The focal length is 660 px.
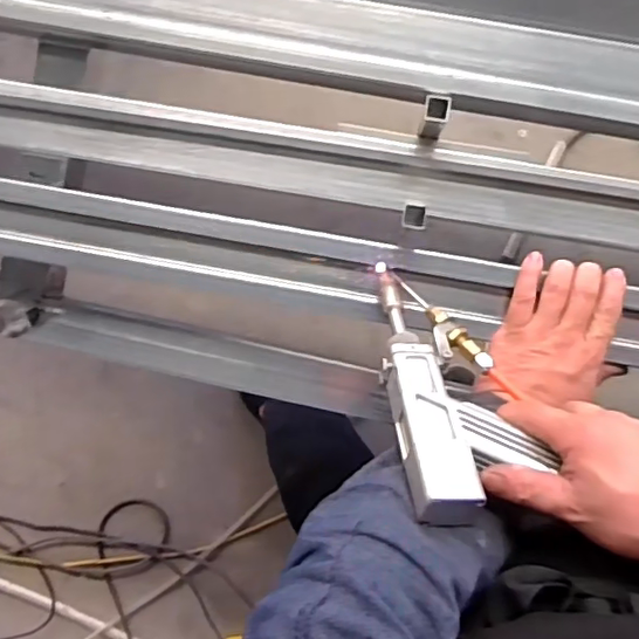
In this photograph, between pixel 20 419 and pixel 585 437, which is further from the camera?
pixel 20 419

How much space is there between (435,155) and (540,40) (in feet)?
0.447

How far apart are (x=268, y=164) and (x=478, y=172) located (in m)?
0.193

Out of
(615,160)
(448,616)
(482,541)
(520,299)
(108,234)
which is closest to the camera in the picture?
(448,616)

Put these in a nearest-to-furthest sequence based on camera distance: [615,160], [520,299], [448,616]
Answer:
[448,616], [520,299], [615,160]

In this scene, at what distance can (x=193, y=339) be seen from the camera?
25.44 inches

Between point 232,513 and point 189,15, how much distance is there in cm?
111.9

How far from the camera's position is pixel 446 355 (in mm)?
506

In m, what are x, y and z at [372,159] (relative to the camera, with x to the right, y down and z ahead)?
(0.049, -0.148, 0.609)

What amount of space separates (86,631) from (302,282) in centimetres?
123.6

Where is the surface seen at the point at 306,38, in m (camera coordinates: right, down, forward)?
(-0.012, -0.245, 0.572)

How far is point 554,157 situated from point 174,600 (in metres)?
1.261

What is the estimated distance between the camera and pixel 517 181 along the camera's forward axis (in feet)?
1.955

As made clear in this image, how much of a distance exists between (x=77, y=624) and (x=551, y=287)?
1.363m

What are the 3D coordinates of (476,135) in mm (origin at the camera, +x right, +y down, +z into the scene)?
(344, -402, 1432)

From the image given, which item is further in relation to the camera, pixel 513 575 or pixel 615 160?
pixel 615 160

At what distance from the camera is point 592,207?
0.590 meters

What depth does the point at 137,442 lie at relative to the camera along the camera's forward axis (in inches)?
56.99

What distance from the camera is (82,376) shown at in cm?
145.5

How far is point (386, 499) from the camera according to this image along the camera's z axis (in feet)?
1.392

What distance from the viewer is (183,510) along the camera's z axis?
144.1cm

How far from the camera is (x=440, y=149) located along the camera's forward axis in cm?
60.5

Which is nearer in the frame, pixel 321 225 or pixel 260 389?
pixel 260 389
